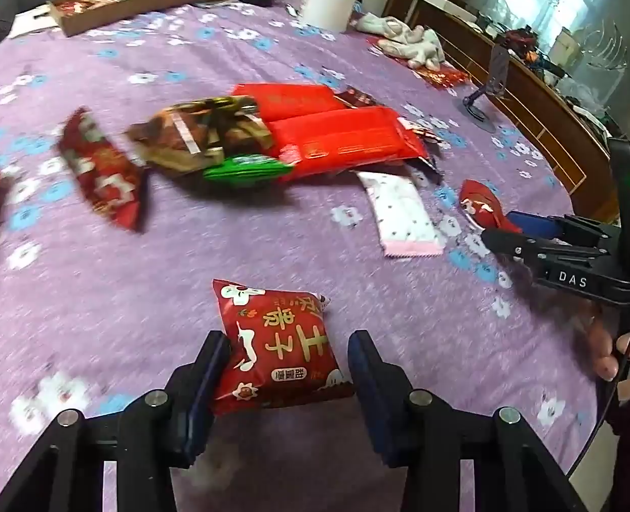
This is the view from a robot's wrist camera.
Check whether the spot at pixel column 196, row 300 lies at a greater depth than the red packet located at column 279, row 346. yes
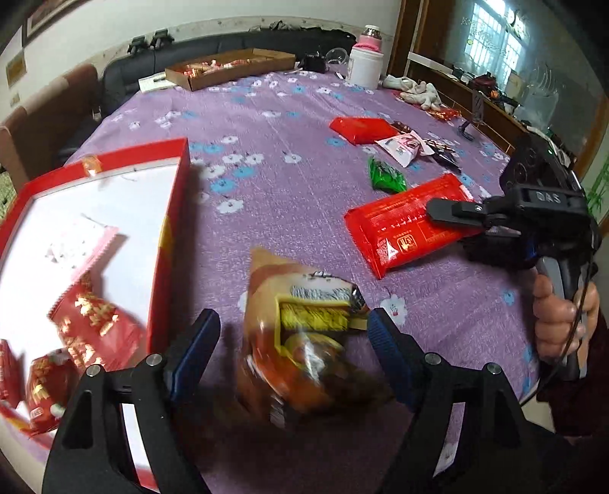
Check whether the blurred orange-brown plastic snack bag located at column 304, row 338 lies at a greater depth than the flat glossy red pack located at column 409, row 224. no
